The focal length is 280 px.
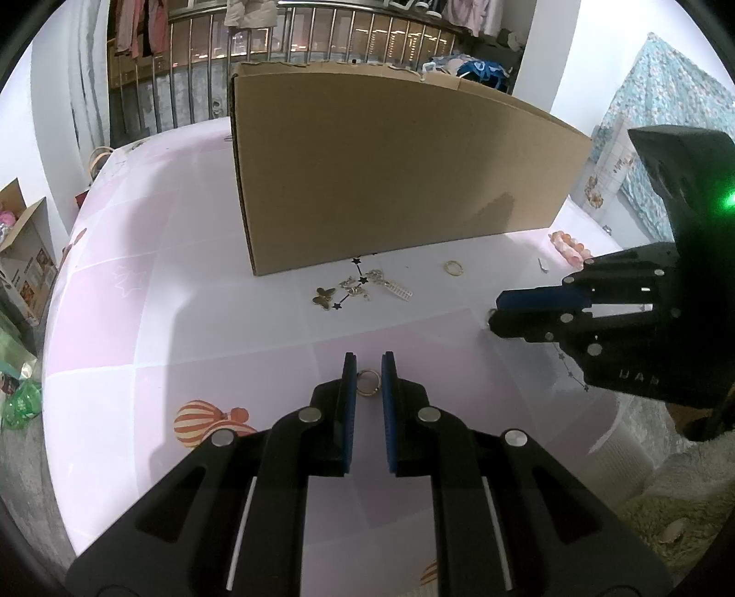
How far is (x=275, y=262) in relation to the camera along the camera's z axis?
0.498 feet

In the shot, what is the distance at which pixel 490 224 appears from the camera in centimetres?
20.5

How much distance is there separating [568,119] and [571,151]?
1.314m

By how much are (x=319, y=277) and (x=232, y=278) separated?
0.052 meters

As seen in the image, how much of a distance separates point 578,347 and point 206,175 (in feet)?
1.074

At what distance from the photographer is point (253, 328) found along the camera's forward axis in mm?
132

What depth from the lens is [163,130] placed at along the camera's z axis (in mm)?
1418

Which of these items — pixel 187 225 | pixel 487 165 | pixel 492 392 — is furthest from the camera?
pixel 187 225

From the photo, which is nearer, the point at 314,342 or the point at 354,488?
the point at 354,488

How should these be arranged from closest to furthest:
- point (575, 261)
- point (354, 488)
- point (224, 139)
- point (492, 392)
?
1. point (354, 488)
2. point (492, 392)
3. point (575, 261)
4. point (224, 139)

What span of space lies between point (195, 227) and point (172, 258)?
0.035 meters

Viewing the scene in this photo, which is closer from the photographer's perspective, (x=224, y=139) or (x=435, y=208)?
(x=435, y=208)

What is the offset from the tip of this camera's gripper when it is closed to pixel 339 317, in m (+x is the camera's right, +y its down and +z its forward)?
(-0.015, -0.022, 0.014)

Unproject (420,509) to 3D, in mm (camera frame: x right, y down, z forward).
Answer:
(20, 86, 88)

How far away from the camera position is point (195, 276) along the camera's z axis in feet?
0.486

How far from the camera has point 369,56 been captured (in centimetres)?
157.9

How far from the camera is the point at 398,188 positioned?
145 millimetres

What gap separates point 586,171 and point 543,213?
4.943ft

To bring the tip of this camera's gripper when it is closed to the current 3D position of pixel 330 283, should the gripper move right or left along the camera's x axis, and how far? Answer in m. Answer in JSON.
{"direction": "left", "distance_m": 0.022}

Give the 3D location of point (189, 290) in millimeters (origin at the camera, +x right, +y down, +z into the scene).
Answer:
(-105, -2, 141)

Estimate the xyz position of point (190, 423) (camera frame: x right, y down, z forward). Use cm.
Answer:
(-7.8, 5.7, 9.5)

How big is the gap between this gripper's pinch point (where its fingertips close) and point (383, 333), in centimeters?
2.0

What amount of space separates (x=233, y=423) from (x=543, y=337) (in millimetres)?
150

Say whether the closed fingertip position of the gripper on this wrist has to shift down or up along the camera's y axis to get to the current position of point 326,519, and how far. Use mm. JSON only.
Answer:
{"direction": "down", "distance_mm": 52}

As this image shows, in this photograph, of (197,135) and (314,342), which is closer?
(314,342)

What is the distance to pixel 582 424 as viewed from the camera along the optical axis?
11.6 centimetres

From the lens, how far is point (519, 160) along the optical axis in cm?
15.9
